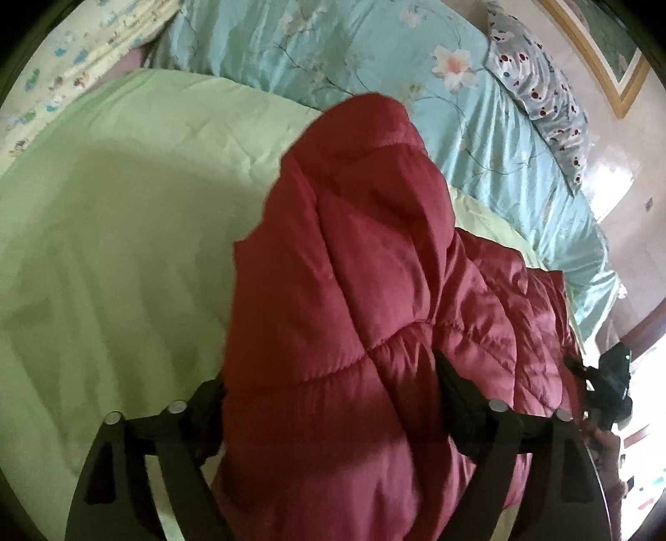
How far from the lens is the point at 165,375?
0.16 meters

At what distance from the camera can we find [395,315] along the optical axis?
3.78 inches

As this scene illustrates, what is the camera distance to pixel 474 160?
0.57 m

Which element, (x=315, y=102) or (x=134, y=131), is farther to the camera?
(x=315, y=102)

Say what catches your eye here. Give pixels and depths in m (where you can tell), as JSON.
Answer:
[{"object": "red padded jacket", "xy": [354, 271], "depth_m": 0.095}, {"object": "spotted pillow", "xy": [541, 96]}, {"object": "green bedsheet", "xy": [104, 229]}, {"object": "light blue floral quilt", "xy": [375, 63], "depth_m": 0.386}]

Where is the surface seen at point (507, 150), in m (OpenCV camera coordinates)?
(0.496, -0.364, 0.565)

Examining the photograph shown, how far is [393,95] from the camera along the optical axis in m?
0.44

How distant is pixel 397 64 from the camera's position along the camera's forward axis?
0.39 m

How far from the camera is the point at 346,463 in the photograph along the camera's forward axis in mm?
68

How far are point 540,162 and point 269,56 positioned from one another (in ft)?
2.83

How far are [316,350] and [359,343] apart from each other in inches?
0.61

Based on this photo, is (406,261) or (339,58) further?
(339,58)

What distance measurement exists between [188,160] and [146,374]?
267 mm

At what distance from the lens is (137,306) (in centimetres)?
17.5

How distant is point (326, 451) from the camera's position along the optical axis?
0.07 meters

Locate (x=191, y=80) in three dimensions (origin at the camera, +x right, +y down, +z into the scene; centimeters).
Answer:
(-30.5, -41.5, 37.2)

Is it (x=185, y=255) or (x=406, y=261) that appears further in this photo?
(x=185, y=255)

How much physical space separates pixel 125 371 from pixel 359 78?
1.925 feet
